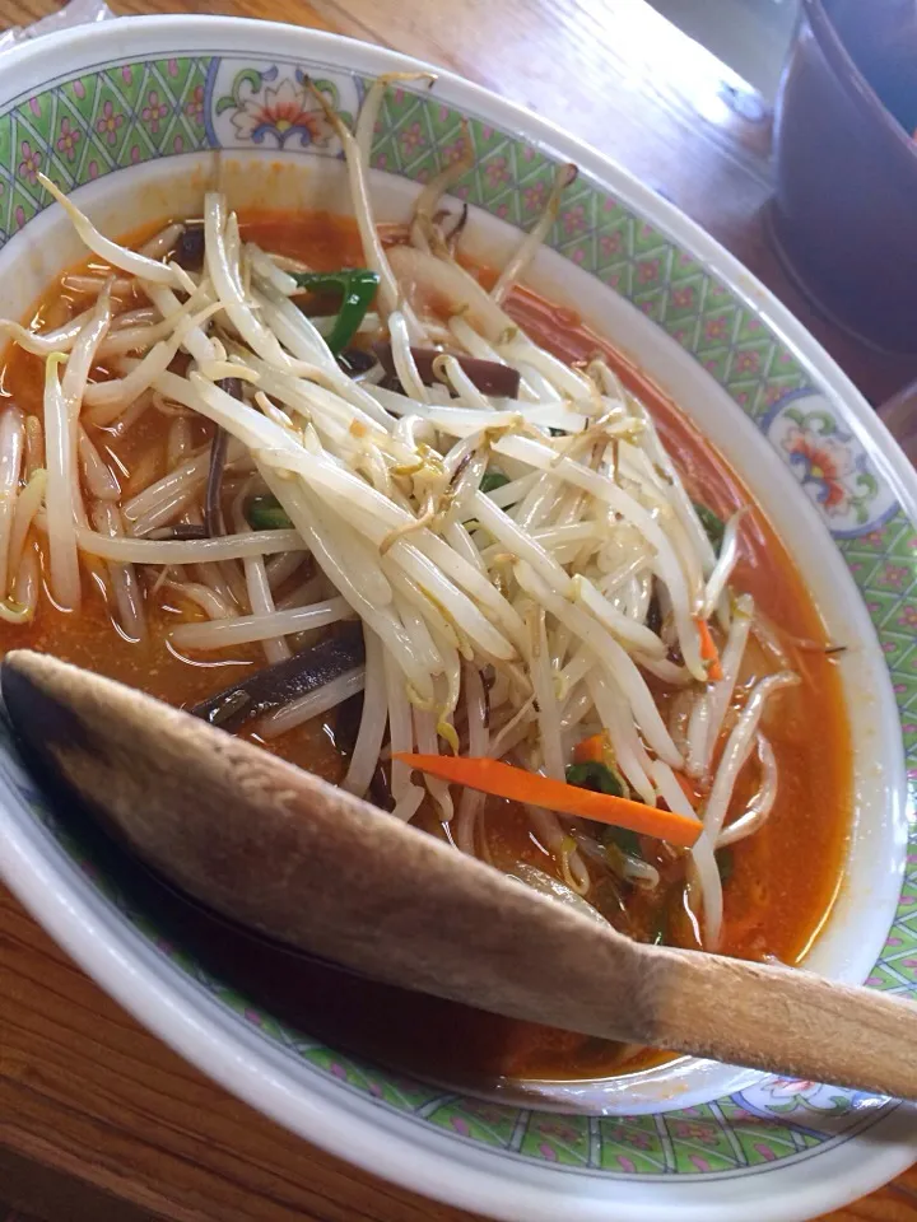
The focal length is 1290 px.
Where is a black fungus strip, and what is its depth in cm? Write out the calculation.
Position in the image: (284, 680)
Edges: (201, 719), (362, 642)
Span in pixels = sqrt((362 - 201)^2 + (719 - 642)^2) = 178 px
True span ≈ 3.1 cm
Distance from the camera = focal length * true span / span in pixels = 1290 * 3.1 / 178 = 22.5 cm
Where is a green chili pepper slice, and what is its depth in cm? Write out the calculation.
Position in the image: (350, 298)
Edges: (335, 271), (353, 336)
Span in pixels = sqrt((353 - 335)^2 + (336 - 271)^2) = 67 px
True span ≈ 1.4 cm
Distance from the camera = focal length * true span / span in pixels = 1290 * 1.4 / 67 = 27.0 cm
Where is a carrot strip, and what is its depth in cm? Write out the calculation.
Position in the image: (557, 797)
Edges: (396, 754), (699, 833)
Span in pixels = sqrt((699 - 396)^2 + (833 - 754)^2) = 313 px
True span ≈ 5.5 cm
Distance from the camera = focal length * true span / span in pixels = 1290 * 5.5 / 313 = 22.7 cm
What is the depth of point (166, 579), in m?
0.229
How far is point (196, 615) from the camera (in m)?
0.230
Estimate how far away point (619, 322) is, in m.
0.308
